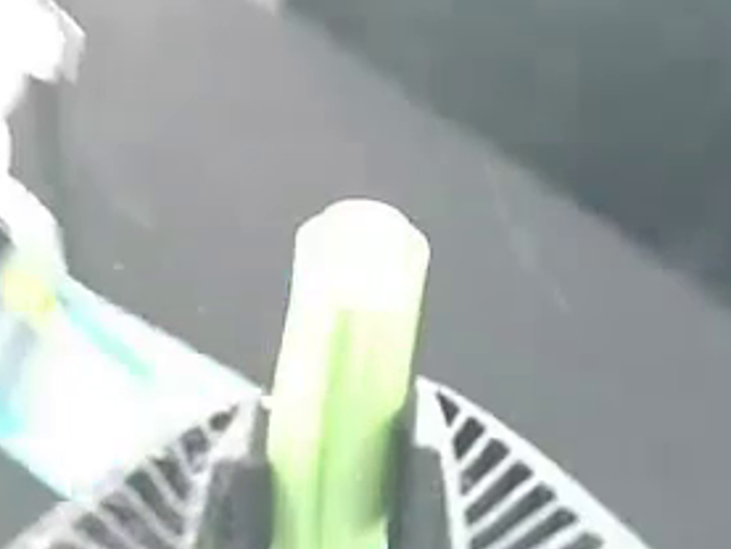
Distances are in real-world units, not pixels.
Tell me how far it is between the spot at <484, 529> and the spot at <167, 157>. No need to be exact.
~18 in

I'd like the distance from the camera to the spot at <484, 529>. No need to be exact.
~4 in

Which is the more distant of the spot at <310, 531> and the spot at <167, 157>?
the spot at <167, 157>

Camera distance of the spot at <98, 112>? No need to be exact.
~22 in

does the spot at <634, 518> exceed 7 in in distance from the camera
(Y/N)
Y

